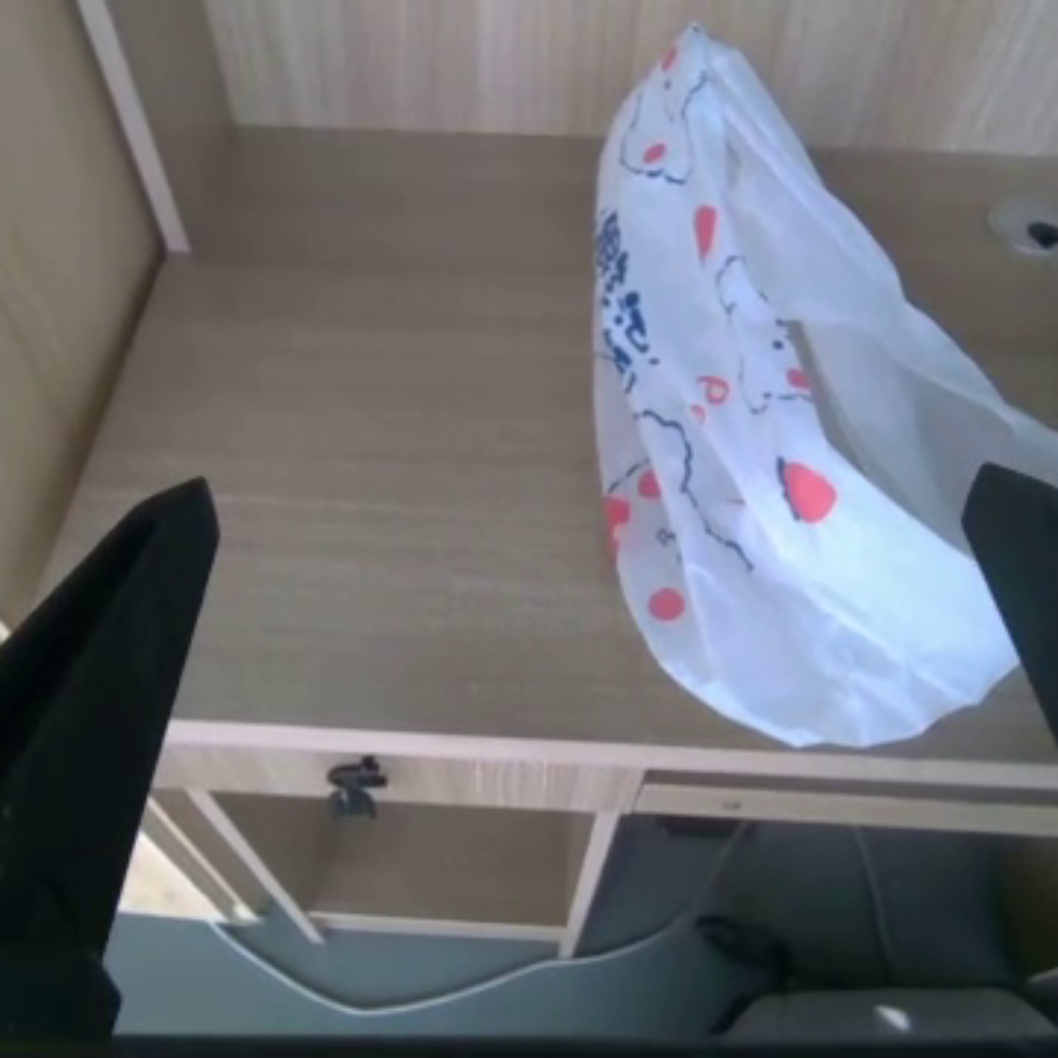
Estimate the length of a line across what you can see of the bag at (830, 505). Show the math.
Physical size ≈ 28.8 cm
Endpoints: (597, 243), (991, 687)
Size in the image = √((991 − 597)² + (687 − 243)²) = 594 px
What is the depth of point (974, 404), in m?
0.52
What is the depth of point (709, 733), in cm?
45.3
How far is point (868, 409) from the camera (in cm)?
55.7
